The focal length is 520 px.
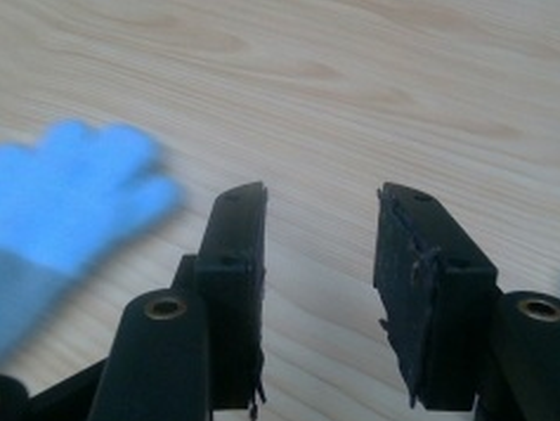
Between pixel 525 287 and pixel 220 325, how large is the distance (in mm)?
145

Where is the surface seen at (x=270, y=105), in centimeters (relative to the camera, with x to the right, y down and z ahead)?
(-0.4, -4.8, 23.5)

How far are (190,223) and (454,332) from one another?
0.140 metres

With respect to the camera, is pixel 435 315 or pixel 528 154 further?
pixel 528 154

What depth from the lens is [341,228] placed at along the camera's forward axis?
0.656 feet

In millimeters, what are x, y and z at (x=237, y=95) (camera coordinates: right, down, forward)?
(-20, -53, 238)

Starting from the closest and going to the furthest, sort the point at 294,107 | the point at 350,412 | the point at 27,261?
the point at 350,412, the point at 27,261, the point at 294,107

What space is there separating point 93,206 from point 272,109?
0.293ft

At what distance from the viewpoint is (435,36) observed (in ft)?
0.841

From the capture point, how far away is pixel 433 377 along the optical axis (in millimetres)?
80

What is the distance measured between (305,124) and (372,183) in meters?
0.041

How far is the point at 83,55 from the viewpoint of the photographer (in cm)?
25.6

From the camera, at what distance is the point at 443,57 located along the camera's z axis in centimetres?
24.9

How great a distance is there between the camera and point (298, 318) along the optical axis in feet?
0.596

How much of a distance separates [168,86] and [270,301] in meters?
0.120

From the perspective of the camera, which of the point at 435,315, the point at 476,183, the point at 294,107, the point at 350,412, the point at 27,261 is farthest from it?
the point at 294,107

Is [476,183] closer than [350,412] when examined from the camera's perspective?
No

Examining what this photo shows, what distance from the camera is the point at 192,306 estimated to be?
72 millimetres

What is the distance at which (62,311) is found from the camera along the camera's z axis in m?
0.185

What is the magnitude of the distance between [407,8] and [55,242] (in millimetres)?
207

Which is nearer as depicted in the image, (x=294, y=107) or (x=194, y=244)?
(x=194, y=244)

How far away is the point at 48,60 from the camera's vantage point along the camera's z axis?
0.255 m

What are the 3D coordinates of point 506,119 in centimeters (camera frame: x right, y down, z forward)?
(10.0, -4.0, 22.7)
